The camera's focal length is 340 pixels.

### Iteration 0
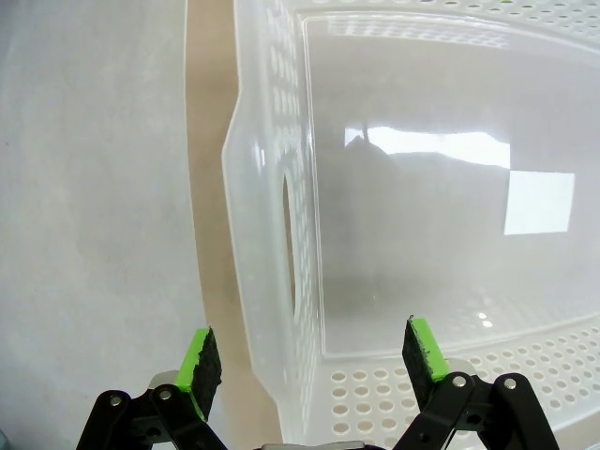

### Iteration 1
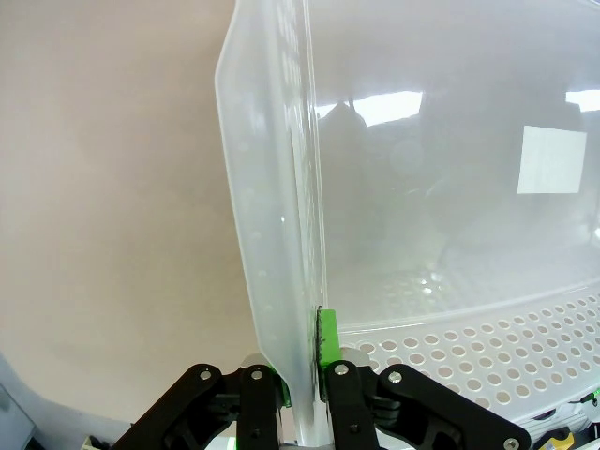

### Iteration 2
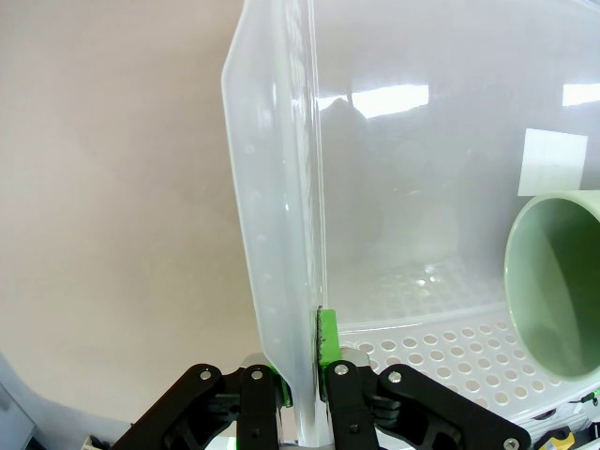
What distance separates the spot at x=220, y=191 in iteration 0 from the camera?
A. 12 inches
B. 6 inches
B.

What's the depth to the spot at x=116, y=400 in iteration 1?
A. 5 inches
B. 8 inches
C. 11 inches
C.

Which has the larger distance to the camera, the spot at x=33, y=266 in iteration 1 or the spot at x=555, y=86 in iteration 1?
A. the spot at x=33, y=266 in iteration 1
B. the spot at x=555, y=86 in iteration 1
A.

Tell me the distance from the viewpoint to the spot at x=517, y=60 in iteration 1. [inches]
5 inches

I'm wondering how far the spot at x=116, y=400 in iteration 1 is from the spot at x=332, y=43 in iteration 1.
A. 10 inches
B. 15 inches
B.

